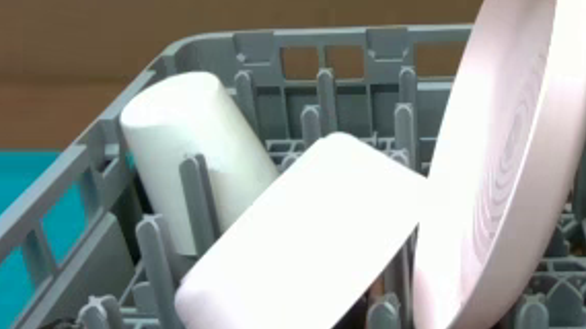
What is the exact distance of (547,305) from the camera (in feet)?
1.050

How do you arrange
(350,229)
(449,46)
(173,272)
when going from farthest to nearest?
(449,46) > (173,272) > (350,229)

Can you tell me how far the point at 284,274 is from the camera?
0.811 feet

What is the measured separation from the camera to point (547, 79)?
7.69 inches

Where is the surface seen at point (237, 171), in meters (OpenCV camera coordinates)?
(-0.028, 0.003, 0.376)

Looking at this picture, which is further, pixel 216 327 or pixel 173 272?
pixel 173 272

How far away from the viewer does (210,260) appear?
10.44 inches

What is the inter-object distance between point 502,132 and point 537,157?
131 mm

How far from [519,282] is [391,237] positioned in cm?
4.8

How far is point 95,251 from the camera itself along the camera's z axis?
0.357 m

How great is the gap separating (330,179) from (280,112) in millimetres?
239

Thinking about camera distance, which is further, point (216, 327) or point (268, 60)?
point (268, 60)

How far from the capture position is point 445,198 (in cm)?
35.7

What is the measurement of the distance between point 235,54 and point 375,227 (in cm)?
27.0

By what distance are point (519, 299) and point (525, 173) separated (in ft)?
0.190

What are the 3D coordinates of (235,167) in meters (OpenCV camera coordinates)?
(-0.030, 0.001, 0.375)

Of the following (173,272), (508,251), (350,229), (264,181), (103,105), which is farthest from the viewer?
(103,105)

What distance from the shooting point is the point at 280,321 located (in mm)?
243

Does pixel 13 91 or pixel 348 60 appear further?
pixel 13 91

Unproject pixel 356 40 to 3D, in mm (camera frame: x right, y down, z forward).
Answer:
(46, -88, 469)

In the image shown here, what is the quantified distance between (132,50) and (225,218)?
374 millimetres

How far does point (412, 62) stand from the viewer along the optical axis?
0.468 metres

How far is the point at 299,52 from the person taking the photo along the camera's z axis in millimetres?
492
